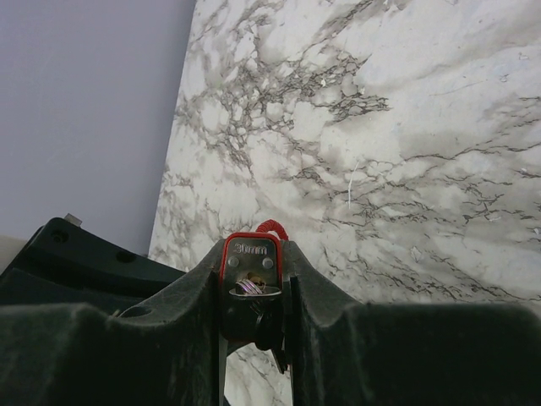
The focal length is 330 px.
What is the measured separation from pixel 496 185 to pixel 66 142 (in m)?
0.71

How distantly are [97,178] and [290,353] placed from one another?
2.320 ft

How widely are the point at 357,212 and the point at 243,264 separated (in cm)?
18.7

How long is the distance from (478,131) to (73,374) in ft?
0.79

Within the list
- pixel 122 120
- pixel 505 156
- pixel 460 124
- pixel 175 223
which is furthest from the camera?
pixel 122 120

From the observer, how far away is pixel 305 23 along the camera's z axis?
0.37 metres

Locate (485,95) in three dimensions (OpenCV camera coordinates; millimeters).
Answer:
(135, -69, 208)

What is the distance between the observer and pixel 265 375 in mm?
363

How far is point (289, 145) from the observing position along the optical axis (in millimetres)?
369

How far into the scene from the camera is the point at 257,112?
43.0 centimetres

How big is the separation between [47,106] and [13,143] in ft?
0.29

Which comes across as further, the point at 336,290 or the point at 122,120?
the point at 122,120

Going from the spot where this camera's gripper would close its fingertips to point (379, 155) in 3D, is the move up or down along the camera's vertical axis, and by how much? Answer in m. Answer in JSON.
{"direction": "up", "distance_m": 0.058}

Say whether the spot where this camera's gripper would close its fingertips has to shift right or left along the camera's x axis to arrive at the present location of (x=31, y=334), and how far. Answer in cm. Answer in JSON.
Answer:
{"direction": "left", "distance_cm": 1.7}

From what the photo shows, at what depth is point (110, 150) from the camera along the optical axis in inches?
27.19

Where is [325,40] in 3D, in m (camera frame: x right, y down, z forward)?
(0.054, -0.168, 0.337)

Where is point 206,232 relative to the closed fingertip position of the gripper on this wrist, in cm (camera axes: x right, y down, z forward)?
(-9.5, 2.5, 36.9)

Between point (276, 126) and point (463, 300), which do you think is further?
point (276, 126)

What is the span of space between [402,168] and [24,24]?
66.9 cm

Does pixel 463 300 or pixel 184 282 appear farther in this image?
pixel 463 300

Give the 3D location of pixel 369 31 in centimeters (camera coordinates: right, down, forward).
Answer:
(8.6, -15.2, 29.0)

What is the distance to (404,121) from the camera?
0.25 meters

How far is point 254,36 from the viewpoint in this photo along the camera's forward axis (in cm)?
45.9

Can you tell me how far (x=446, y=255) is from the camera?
8.56 inches

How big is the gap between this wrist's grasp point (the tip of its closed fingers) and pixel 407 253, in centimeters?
14.1

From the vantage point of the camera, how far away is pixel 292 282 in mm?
96

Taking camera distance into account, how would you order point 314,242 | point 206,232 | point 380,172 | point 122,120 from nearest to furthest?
1. point 380,172
2. point 314,242
3. point 206,232
4. point 122,120
